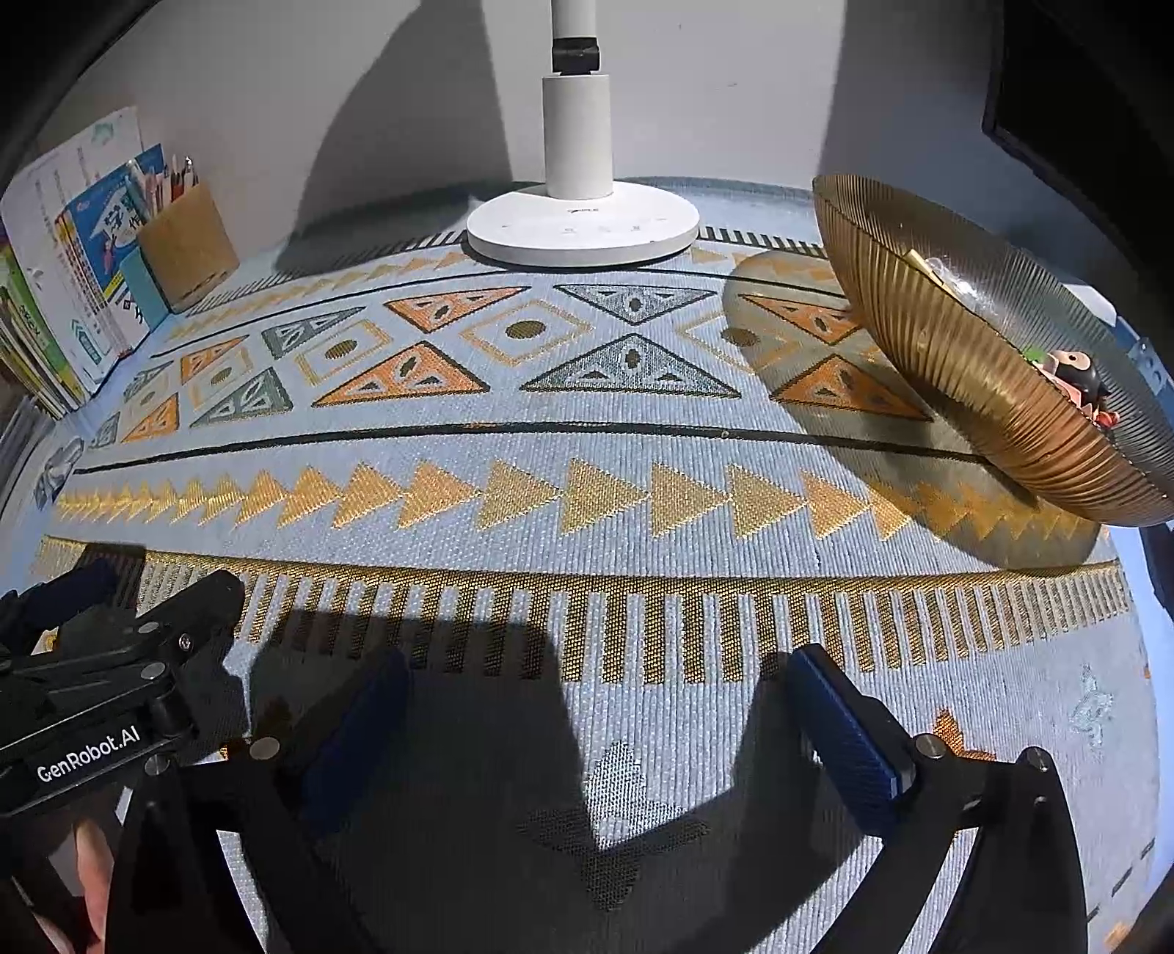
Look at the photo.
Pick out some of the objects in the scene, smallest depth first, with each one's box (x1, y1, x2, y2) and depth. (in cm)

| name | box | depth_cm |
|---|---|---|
| patterned tablecloth | [34, 189, 1157, 953] | 13.7 |
| white lamp stand | [467, 0, 699, 268] | 23.9 |

